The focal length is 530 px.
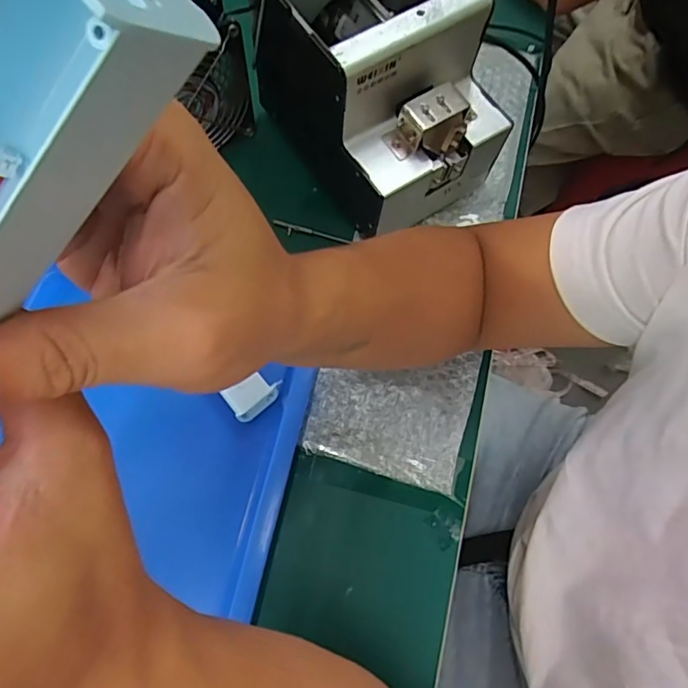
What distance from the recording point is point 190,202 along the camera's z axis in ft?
0.442

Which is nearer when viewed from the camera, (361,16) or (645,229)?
(645,229)

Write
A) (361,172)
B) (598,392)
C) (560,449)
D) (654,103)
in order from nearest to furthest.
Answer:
1. (361,172)
2. (560,449)
3. (598,392)
4. (654,103)

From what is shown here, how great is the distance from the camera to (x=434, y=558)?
37.6 cm

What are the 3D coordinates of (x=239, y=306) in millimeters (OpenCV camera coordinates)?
(-28, -10, 140)

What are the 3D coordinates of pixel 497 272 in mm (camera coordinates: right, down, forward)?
(93, -44, 328)

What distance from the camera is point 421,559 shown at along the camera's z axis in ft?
1.231

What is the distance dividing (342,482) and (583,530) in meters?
0.163

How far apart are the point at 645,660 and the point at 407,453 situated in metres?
0.182

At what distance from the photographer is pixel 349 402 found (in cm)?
40.2

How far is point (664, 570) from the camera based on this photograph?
29.4 centimetres

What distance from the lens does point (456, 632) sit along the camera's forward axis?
1.626ft

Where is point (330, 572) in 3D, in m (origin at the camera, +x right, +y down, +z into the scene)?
(-0.010, 0.158, 0.370)

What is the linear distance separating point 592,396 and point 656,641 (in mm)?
376

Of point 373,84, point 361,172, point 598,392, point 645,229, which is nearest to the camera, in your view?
point 645,229

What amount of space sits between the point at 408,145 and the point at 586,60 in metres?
0.552

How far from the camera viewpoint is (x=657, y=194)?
286 millimetres

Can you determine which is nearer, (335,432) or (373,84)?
(373,84)

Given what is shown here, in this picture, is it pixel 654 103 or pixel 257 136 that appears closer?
pixel 257 136

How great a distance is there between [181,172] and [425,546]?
12.72 inches

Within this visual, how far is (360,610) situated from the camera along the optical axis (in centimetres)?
36.2

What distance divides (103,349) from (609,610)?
311mm

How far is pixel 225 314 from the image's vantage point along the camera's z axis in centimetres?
13.6
